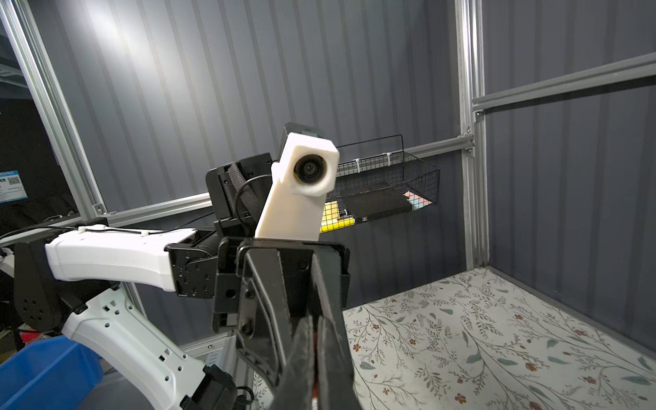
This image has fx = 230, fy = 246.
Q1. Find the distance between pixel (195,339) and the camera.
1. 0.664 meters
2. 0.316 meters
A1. 1

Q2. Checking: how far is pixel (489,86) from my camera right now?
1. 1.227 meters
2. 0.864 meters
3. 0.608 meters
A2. 3

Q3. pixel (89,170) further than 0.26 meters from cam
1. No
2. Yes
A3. 2

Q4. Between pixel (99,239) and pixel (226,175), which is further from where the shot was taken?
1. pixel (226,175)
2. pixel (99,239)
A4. 2

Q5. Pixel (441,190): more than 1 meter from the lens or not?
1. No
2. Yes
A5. 1

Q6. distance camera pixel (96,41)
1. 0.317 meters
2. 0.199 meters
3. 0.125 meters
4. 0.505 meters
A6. 4

